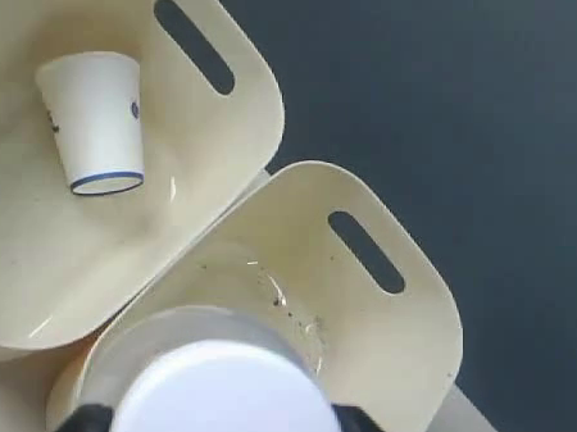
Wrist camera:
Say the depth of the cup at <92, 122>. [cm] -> 43.3 cm
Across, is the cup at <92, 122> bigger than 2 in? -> yes
